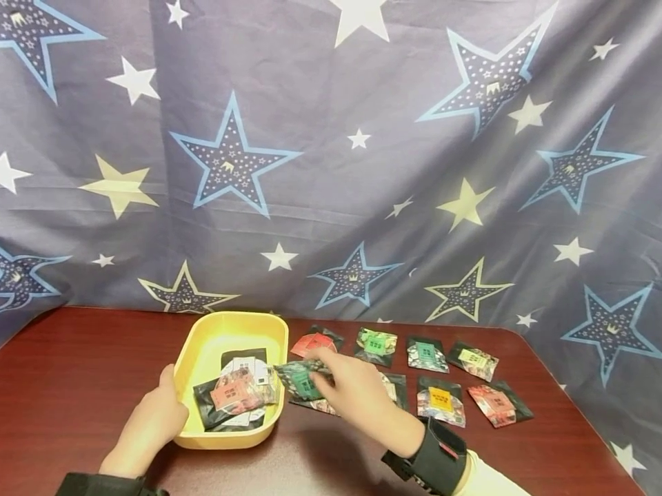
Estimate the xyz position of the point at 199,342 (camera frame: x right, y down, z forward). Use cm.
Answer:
(-21.8, 17.5, 56.5)

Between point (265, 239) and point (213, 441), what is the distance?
1.070 ft

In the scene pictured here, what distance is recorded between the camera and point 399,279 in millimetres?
699

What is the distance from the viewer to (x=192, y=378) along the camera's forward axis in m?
0.545

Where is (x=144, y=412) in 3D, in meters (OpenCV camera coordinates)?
(-0.222, 0.217, 0.404)

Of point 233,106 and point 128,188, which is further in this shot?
point 128,188

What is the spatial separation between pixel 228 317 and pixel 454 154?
18.83 inches

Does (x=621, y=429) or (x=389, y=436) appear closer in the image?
(x=389, y=436)

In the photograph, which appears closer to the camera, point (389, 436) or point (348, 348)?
point (389, 436)

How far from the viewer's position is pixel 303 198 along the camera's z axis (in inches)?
21.05

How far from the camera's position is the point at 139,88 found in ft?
1.545

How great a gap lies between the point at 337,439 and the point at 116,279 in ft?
1.683

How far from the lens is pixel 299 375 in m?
0.437

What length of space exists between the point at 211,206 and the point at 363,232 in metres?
0.257

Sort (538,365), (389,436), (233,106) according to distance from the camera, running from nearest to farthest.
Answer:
(389,436) < (233,106) < (538,365)

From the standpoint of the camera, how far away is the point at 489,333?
0.761 m

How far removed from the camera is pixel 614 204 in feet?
1.876

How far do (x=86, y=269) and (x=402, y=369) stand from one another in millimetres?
633

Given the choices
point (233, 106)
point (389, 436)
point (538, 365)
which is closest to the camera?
point (389, 436)

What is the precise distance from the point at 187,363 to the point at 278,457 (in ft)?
0.683

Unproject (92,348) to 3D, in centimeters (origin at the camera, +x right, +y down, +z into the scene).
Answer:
(-40.7, 19.0, 58.2)

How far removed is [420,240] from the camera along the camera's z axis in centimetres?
65.3

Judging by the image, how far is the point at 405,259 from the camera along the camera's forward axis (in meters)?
0.677
